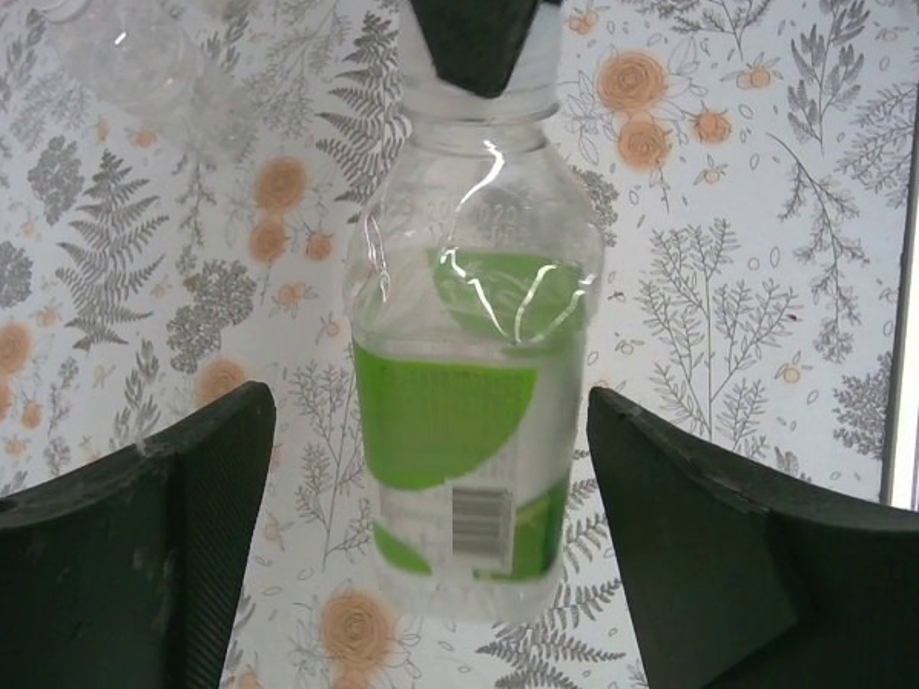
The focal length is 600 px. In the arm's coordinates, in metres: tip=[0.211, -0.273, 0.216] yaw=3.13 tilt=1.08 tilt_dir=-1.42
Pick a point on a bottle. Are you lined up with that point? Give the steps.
Bottle: pixel (115, 40)
Spot straight below the gripper: (427, 397)
Offset right in the image ≈ -0.204 m
Offset up in the image ≈ 0.203 m
Image right, in the arm's axes = (cos(yaw), sin(yaw)) = (cos(3.13), sin(3.13)) = (-1.000, 0.012)
Image up, in the arm's axes = (-sin(yaw), cos(yaw)) = (-0.012, -1.000)
Move = offset right × image right + offset up × image up = -0.204 × (-1.000, 0.012) + 0.203 × (-0.012, -1.000) = (0.202, -0.205) m
Target = tip + move = (0.211, -0.273) + (0.202, -0.205) = (0.413, -0.478) m
Distance to move = √(0.202² + (-0.205)²) = 0.288 m
Lined up (within 0.02 m)? 0.288 ≥ 0.02, so no
